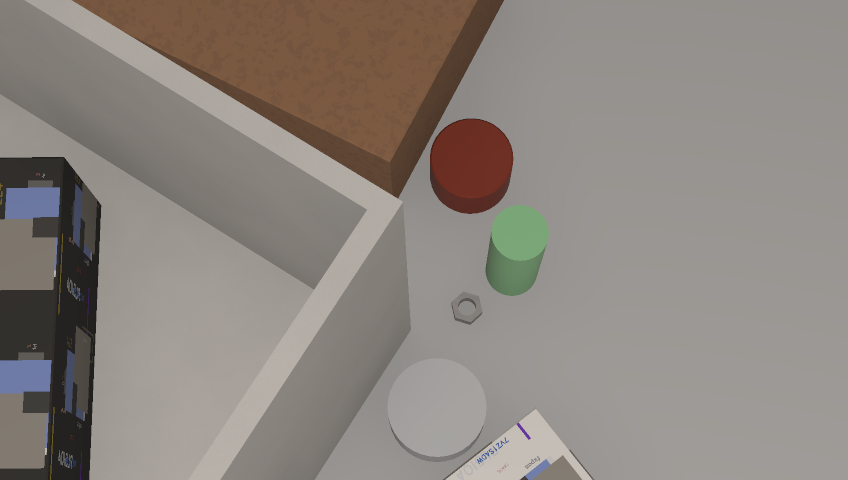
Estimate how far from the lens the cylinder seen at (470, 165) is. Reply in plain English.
Somewhere near 0.699 m.

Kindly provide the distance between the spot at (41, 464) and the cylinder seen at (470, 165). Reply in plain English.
Just about 0.229 m.

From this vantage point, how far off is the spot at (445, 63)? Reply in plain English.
Looks like 0.671 m.

